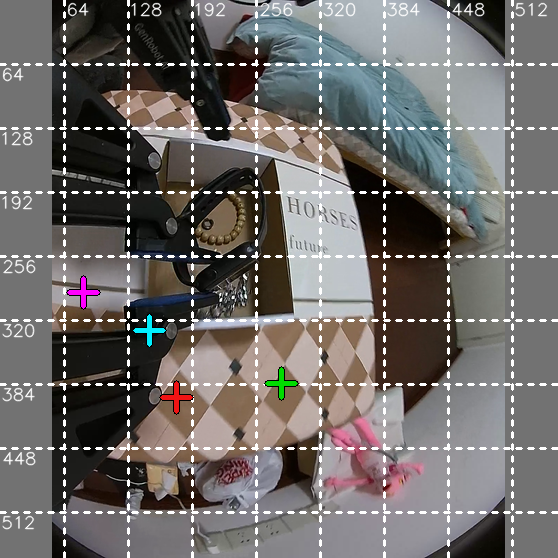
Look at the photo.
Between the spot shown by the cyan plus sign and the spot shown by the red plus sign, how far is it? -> 16.0 centimetres.
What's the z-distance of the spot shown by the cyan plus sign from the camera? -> 7.0 centimetres.
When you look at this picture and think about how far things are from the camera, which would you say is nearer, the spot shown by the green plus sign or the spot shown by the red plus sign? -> The spot shown by the red plus sign.
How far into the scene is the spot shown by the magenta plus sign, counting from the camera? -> 16.3 centimetres.
